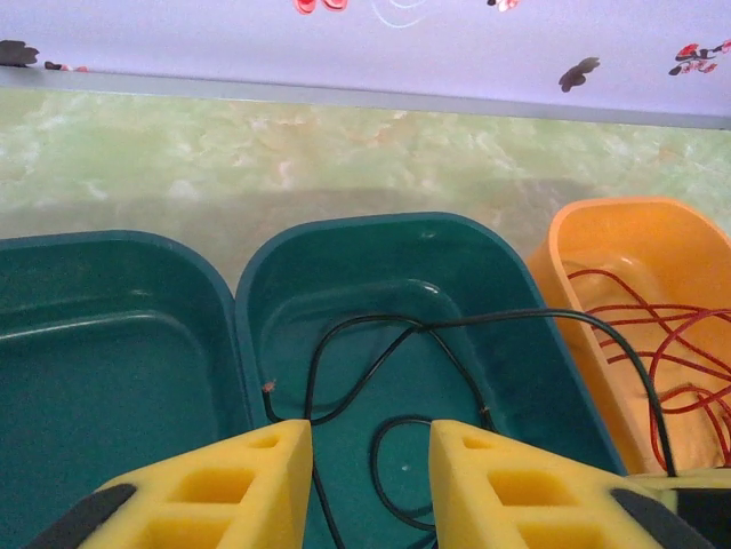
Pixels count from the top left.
Q1. What's the camera depth reading for the bin at column 501, row 286?
A1. 10.5 inches

Q2. Could you estimate how far the spot at pixel column 151, row 103 is from the camera?
A2. 12.5 inches

Q3. Which one's further back, the spot at pixel column 287, row 94 or the spot at pixel column 504, row 411?
A3. The spot at pixel column 287, row 94

Q4. How far away does the spot at pixel column 214, row 324 sit from the point where this was shot?
A4. 8.5 inches

